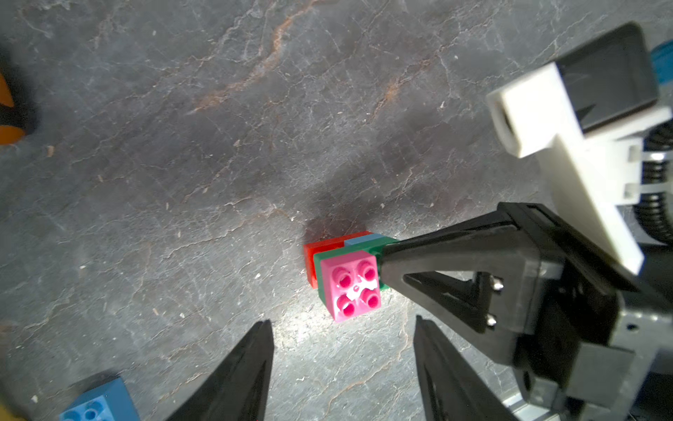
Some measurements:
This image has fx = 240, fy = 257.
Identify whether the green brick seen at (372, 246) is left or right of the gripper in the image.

Looks like right.

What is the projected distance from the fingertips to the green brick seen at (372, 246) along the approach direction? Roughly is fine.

The green brick seen at (372, 246) is 8cm ahead.

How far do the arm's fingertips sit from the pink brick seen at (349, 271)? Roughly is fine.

About 6cm straight-line.

